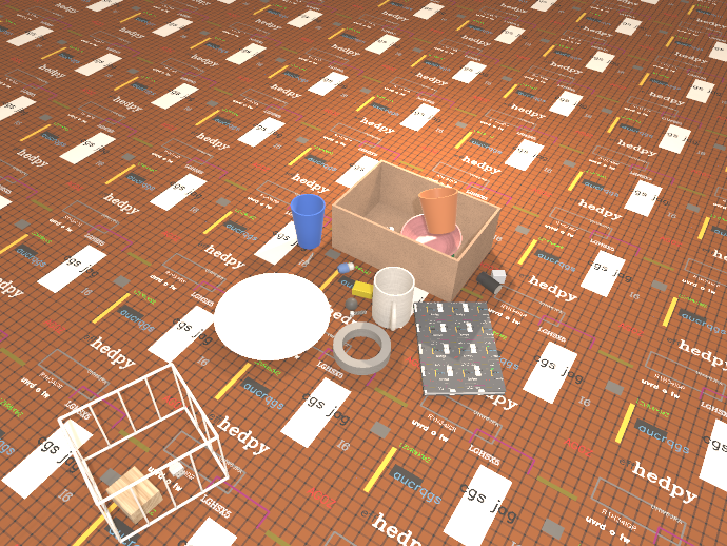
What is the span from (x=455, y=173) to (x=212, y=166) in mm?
622

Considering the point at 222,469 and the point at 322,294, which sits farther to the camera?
the point at 322,294

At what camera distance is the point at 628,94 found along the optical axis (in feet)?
6.391

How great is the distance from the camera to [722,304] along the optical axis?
1.345 meters

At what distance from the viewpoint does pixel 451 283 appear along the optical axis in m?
1.283

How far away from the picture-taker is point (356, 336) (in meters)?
1.250

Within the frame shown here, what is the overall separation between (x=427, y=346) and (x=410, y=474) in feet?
0.873

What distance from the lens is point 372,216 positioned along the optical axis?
4.931 ft

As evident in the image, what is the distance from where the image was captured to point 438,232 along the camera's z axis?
4.410 ft

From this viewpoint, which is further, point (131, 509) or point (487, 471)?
point (487, 471)

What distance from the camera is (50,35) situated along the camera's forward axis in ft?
6.865

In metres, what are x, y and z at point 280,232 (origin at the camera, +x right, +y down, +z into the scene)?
(-0.189, -0.093, 1.458)

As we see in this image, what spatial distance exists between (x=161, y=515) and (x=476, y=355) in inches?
24.37

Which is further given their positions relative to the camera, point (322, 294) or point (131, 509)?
point (322, 294)

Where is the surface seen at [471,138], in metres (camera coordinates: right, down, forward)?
(0.297, -0.368, 1.752)

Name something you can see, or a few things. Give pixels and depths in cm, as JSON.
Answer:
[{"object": "block", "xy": [141, 490], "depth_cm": 97.9}, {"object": "cup", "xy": [439, 209], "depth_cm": 131.6}, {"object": "mug", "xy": [392, 305], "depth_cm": 120.1}, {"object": "book", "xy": [457, 349], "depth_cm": 122.3}]

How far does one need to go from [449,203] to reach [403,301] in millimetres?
243

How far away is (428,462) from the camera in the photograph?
41.97 inches
